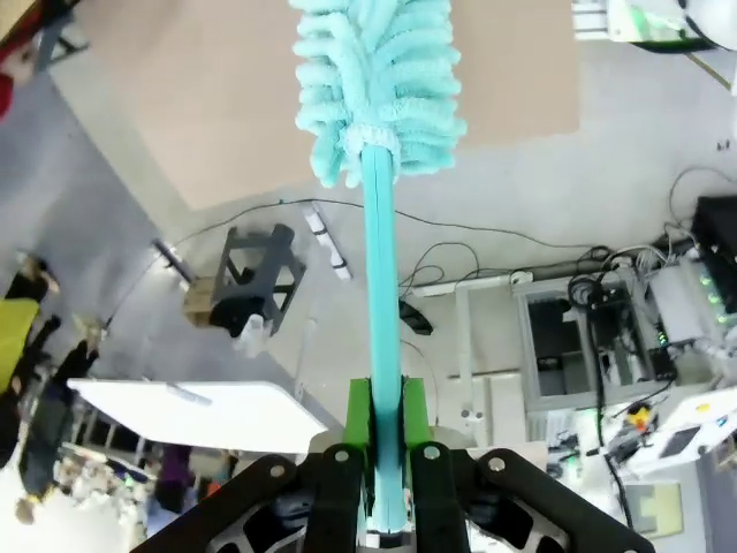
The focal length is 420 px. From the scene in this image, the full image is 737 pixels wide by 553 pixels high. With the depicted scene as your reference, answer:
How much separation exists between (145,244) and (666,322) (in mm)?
2696

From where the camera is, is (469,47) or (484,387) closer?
(469,47)

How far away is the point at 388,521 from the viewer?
130 mm

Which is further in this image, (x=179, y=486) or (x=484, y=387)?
(x=179, y=486)

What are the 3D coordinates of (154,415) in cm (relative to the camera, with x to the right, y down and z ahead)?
(-92.4, 54.9, 153.2)

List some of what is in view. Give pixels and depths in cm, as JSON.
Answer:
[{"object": "teal duster", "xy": [379, 104], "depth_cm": 13.1}]

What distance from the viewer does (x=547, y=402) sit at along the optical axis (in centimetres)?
144.8

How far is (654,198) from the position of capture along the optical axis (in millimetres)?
1470

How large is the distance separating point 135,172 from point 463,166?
145.9cm

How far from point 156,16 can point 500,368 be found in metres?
2.619

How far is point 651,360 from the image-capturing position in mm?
1382

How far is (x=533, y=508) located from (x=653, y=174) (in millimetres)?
1764

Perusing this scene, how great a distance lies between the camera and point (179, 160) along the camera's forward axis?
566 millimetres

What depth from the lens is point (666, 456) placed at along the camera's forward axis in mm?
1673

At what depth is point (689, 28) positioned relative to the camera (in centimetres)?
32.0

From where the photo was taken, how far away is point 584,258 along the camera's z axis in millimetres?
1793

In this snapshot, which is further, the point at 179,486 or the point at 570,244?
the point at 179,486

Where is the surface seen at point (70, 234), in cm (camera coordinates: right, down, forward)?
(-189.2, -31.1, 210.8)
